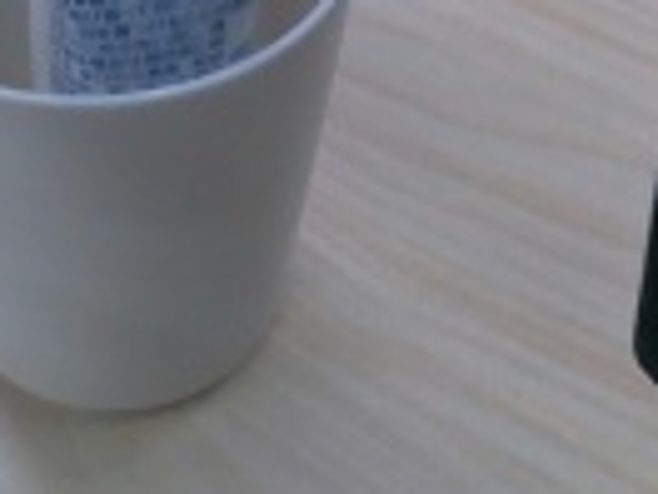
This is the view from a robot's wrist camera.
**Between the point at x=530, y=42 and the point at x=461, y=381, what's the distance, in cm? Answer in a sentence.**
My estimate is 9.7 centimetres.

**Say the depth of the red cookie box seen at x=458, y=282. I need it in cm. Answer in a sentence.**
This photo doesn't show any red cookie box.

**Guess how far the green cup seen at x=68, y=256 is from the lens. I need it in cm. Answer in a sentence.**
The camera can't see the green cup from here.

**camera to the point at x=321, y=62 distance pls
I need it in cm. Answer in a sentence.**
I'd estimate 14.8 centimetres.

